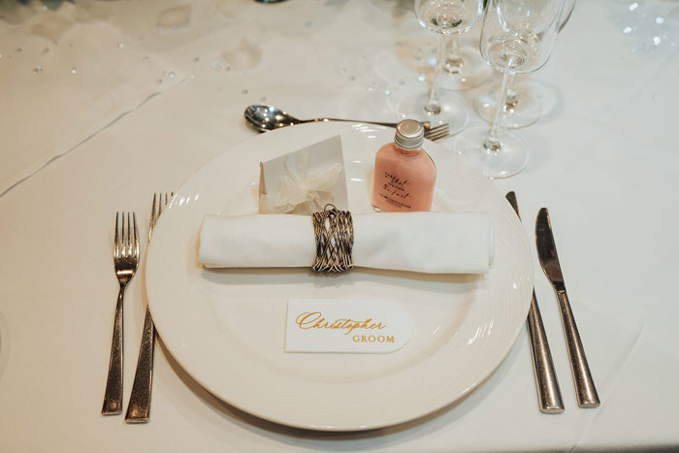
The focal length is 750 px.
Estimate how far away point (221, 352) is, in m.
0.572
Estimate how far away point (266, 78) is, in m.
0.852
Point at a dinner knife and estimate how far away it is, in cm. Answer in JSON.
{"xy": [541, 351], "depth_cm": 59.7}
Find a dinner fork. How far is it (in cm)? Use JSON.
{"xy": [148, 341], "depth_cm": 59.4}
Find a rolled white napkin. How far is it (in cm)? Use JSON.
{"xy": [370, 242], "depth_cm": 61.4}
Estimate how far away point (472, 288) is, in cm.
61.8
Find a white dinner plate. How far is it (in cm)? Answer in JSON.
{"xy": [259, 298], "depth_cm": 61.9}
